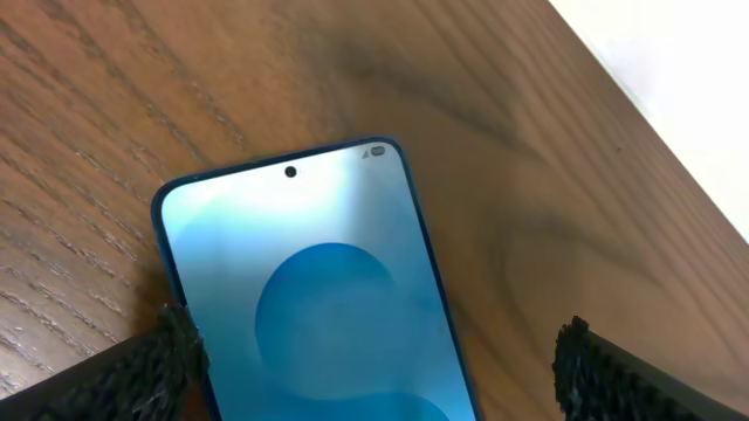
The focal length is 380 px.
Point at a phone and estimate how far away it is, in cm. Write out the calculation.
Position in the image: (293, 235)
Edges: (202, 336), (437, 267)
Apparent size = sqrt((437 - 202)**2 + (336 - 267)**2) = 245 px
Physical size ~ 7.2 cm
Distance from the camera = focal length * physical size / apparent size = 380 * 7.2 / 245 = 11.2 cm
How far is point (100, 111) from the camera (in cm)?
10.2
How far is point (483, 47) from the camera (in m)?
0.155
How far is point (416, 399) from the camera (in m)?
0.118
